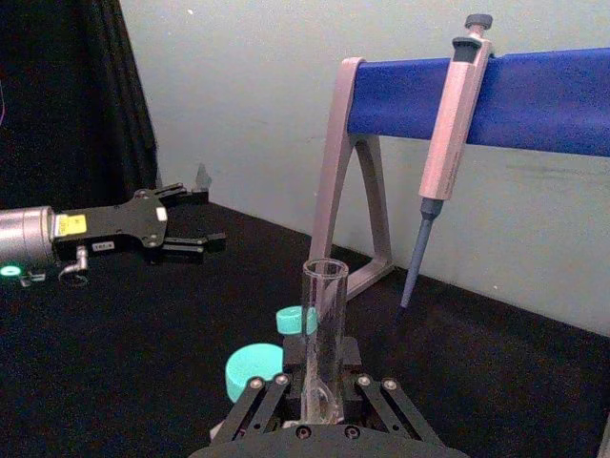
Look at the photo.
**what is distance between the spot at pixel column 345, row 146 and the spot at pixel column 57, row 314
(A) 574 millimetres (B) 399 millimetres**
(B) 399 millimetres

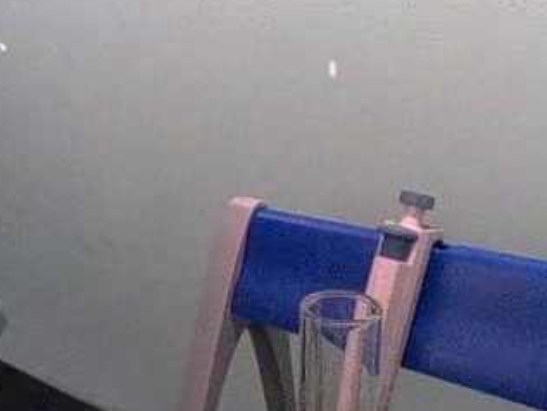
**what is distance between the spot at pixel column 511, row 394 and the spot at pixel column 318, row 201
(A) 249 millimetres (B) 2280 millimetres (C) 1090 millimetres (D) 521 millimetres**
(A) 249 millimetres

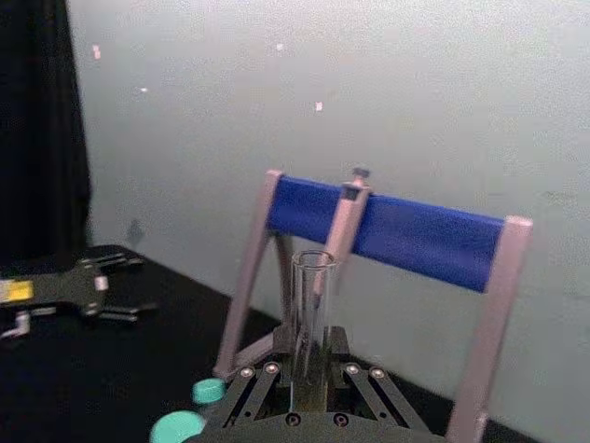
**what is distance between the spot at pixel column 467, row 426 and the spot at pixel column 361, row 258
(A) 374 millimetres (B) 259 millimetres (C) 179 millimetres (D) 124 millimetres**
(B) 259 millimetres

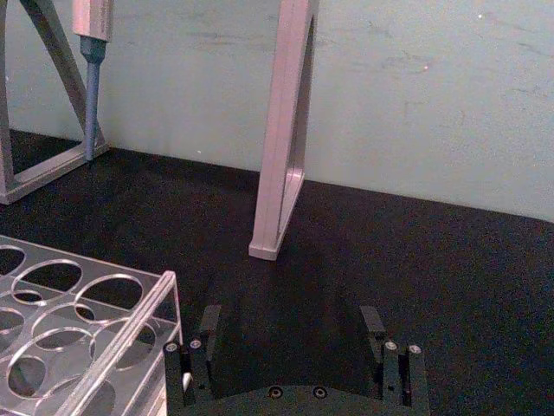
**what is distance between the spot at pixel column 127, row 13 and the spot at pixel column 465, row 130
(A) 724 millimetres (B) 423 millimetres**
(B) 423 millimetres

